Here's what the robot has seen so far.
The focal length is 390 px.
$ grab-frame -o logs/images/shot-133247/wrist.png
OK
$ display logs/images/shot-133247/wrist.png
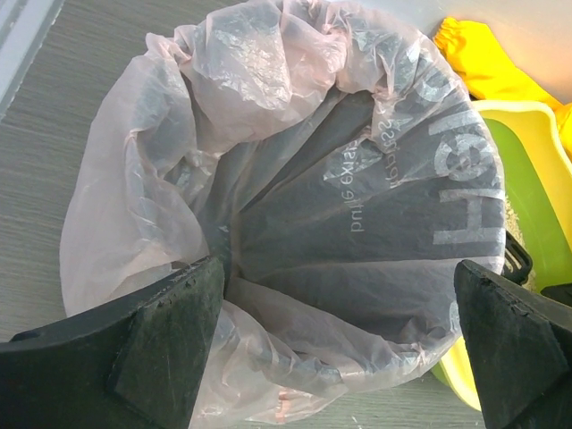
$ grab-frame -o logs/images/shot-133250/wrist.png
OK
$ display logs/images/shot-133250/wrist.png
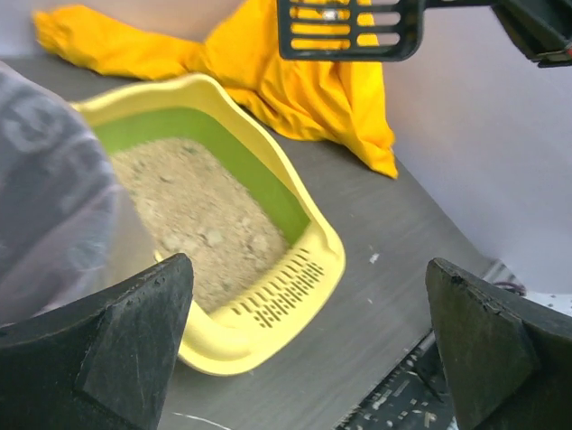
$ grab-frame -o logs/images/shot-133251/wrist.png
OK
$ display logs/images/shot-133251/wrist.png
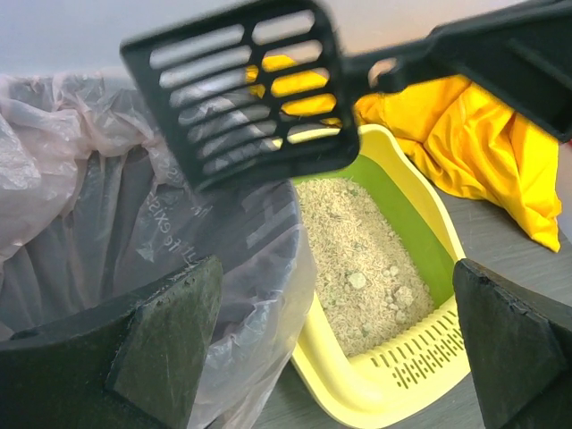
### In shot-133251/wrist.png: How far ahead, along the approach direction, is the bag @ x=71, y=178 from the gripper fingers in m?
0.096 m

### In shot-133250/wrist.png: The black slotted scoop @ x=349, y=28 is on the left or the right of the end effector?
right

